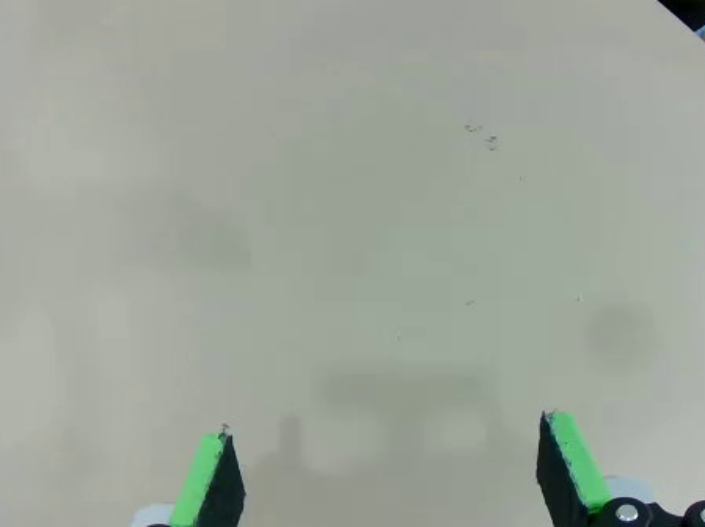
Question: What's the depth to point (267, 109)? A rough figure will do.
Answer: 11 in

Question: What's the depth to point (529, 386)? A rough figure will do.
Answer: 10 in

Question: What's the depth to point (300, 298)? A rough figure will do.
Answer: 10 in

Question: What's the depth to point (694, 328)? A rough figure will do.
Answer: 11 in

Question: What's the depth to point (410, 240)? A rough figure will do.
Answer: 11 in

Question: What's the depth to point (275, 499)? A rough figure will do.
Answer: 10 in

